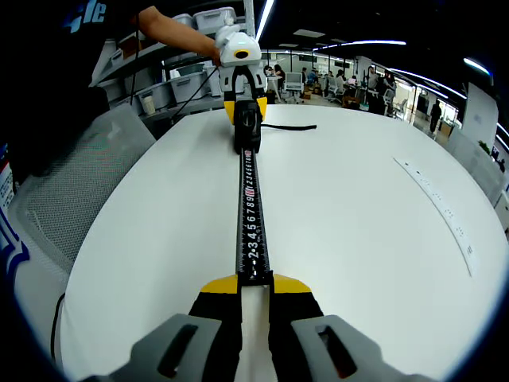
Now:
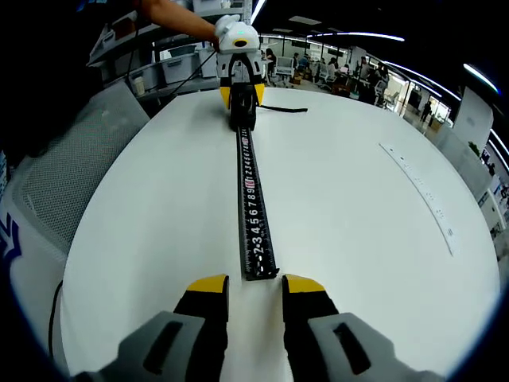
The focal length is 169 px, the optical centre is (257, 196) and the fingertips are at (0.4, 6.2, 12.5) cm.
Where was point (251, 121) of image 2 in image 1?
[256, 142]
